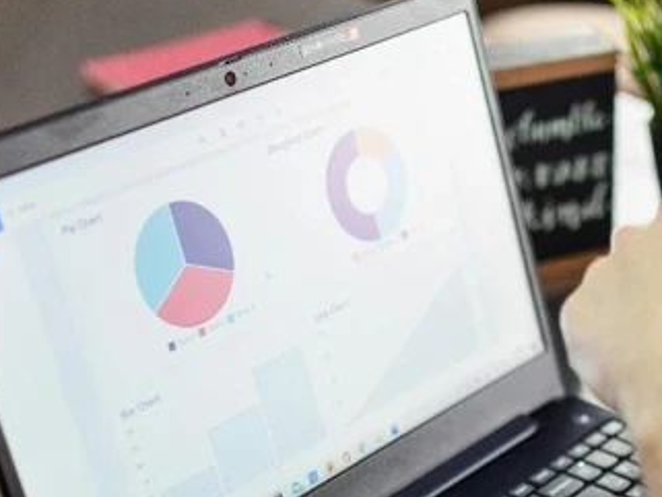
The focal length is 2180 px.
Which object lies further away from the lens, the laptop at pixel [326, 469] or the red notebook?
The red notebook.
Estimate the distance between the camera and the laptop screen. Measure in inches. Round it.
About 37 in.
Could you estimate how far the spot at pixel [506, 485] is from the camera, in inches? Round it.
About 41 in.
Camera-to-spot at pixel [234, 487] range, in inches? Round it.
About 37 in.
